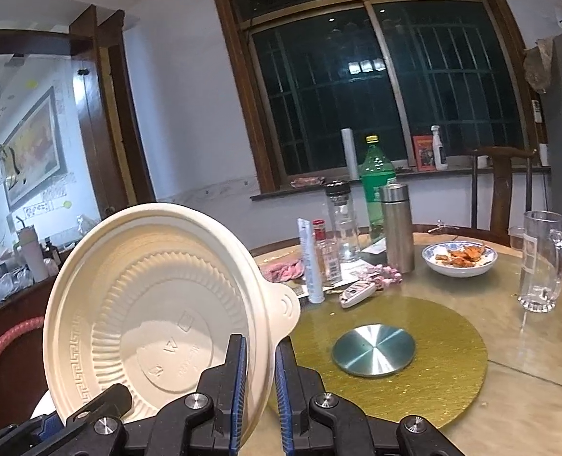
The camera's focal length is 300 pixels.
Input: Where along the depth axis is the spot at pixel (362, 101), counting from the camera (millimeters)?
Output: roughly 1730 millimeters
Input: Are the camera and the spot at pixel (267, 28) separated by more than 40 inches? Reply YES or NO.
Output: YES
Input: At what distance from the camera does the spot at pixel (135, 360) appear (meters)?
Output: roughly 0.159 meters
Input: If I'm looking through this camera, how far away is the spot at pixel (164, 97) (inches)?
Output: roughly 74.2 inches
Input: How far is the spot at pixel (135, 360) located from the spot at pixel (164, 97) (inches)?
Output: roughly 84.5 inches
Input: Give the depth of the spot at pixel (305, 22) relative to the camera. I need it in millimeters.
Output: roughly 1641 millimeters
